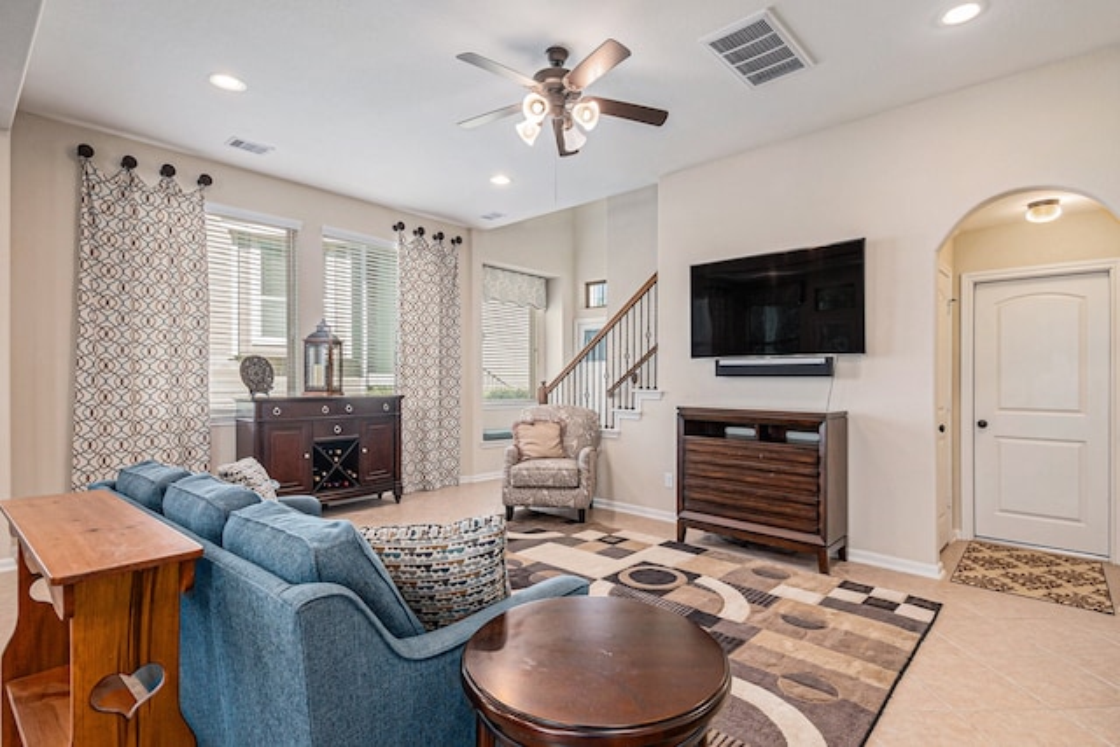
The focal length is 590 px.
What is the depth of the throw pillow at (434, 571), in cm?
152.0
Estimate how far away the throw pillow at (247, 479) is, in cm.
266.8
